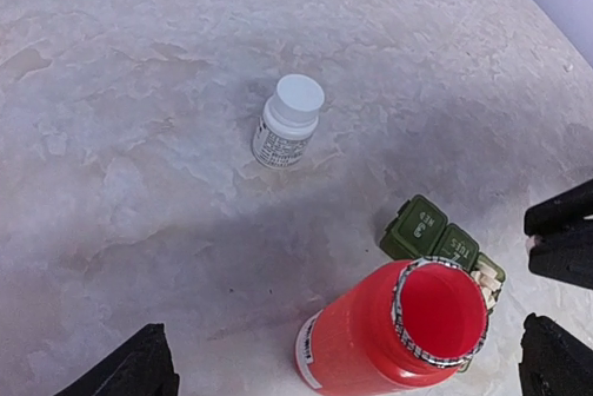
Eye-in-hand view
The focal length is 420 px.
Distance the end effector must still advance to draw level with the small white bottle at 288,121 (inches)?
Around 6.0in
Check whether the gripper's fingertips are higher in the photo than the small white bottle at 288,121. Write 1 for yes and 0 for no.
0
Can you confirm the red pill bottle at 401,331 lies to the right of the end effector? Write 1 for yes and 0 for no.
1
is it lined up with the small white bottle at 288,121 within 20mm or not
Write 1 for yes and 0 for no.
0
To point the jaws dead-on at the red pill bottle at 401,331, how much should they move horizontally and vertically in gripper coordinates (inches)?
0.7in to the right and 0.9in down
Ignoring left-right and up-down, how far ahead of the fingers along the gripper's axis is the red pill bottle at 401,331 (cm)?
Around 2.4cm
